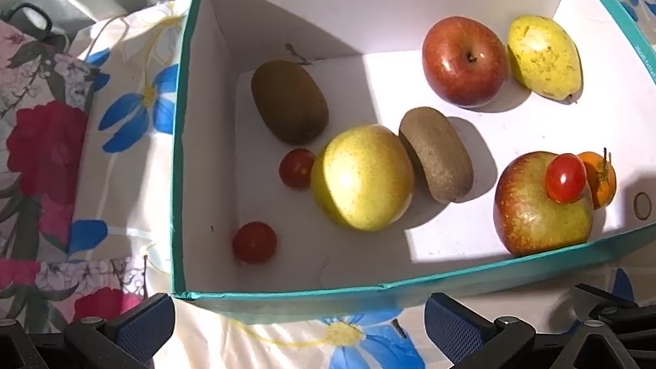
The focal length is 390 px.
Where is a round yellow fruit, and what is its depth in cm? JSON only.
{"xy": [363, 176], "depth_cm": 21.0}
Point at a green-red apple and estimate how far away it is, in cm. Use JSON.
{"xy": [542, 212], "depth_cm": 18.5}
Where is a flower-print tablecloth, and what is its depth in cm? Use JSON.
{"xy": [350, 354], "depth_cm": 22.3}
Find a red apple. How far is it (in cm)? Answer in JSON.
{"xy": [463, 61], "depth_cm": 23.8}
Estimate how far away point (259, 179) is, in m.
0.275
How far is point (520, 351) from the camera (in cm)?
7.4
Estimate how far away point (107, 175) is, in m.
0.297
